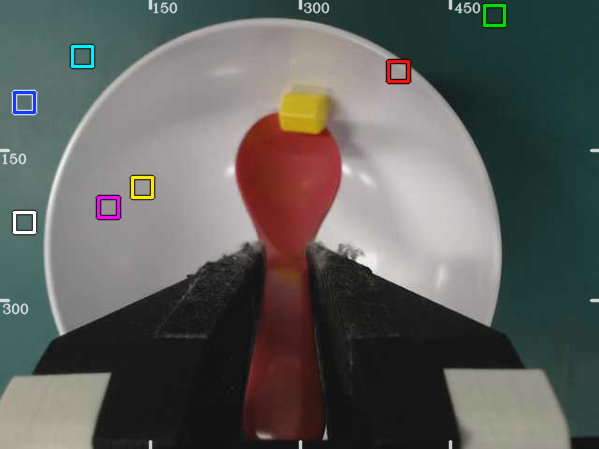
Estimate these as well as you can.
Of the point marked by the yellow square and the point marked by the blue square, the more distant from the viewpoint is the point marked by the blue square.
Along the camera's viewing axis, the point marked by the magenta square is 23 centimetres out.
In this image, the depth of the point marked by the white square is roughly 29 centimetres.
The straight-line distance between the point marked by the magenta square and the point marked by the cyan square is 9 centimetres.
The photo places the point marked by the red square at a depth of 19 centimetres.
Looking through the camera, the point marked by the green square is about 25 centimetres away.
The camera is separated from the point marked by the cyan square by 28 centimetres.
